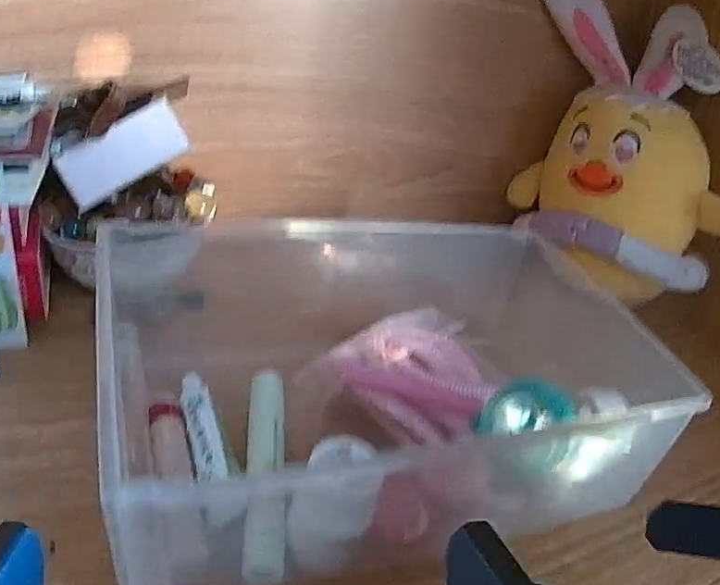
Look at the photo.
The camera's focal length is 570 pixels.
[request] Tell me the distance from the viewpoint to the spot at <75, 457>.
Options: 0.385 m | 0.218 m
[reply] 0.218 m
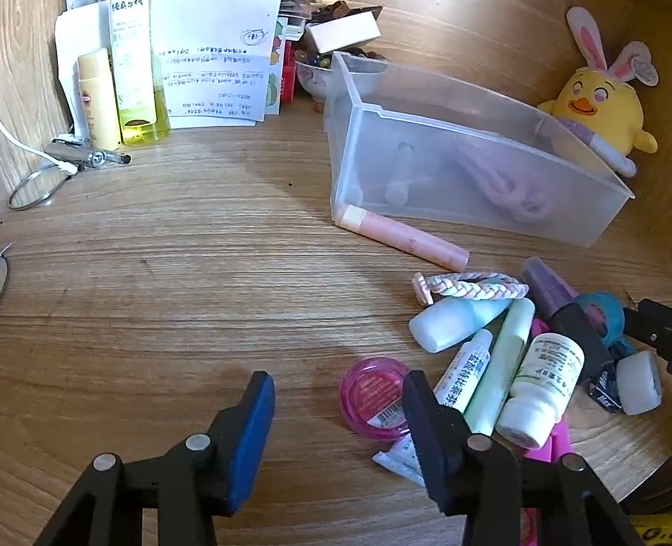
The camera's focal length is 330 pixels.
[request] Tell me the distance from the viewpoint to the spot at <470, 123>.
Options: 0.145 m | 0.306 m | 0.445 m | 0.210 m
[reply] 0.306 m
